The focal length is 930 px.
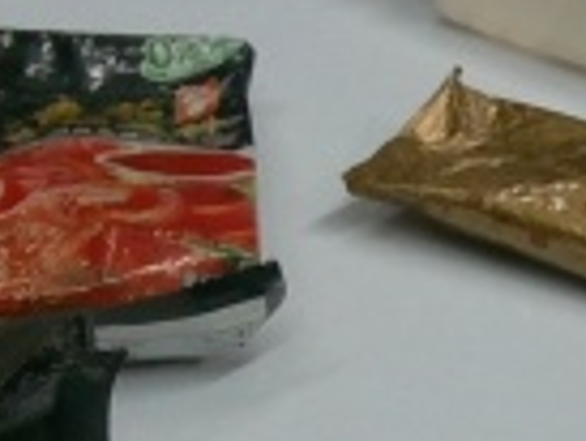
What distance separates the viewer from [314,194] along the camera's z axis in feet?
1.171

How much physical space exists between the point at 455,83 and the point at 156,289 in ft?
0.561

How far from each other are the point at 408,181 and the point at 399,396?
91mm

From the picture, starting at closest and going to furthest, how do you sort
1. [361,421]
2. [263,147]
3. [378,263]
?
[361,421] → [378,263] → [263,147]

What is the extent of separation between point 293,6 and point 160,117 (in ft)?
0.632

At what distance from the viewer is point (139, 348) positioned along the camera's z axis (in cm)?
25.5

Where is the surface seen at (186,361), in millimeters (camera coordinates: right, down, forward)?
(-29, 40, 272)

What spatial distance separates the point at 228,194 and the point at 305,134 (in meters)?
0.115

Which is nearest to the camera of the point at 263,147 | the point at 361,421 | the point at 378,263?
the point at 361,421

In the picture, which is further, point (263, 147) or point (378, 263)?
point (263, 147)

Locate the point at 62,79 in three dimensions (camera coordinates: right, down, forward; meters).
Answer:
(-0.088, -0.054, 0.396)

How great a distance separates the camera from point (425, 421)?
0.820 feet

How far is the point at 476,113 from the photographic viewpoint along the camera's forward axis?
36.0cm

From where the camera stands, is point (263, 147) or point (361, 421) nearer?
point (361, 421)

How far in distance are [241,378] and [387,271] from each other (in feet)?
0.236

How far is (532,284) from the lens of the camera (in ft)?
1.010

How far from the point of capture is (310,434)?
0.807 feet

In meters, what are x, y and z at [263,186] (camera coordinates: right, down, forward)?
(-0.010, -0.012, 0.363)

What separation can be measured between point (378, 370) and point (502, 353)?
0.040 meters

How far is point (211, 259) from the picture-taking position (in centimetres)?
25.7

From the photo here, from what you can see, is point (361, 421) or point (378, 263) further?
point (378, 263)

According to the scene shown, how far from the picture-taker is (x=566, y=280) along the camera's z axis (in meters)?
0.310

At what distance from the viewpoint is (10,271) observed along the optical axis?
9.75 inches
